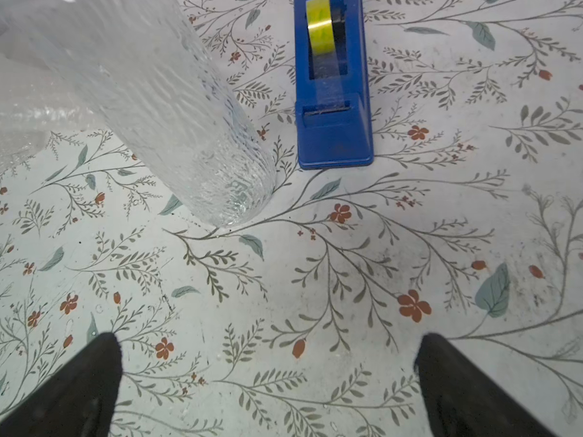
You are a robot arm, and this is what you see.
In the robot's wrist image, does the tool tip move up or down to aim at the blue tape dispenser? It's up.
How far ahead of your fingertips is the blue tape dispenser, counting only the way the gripper faces? A rough figure will do. 16cm more.
My fingers vs the blue tape dispenser: how far apart, left to right? A rough figure will do. I'd say 4cm right.
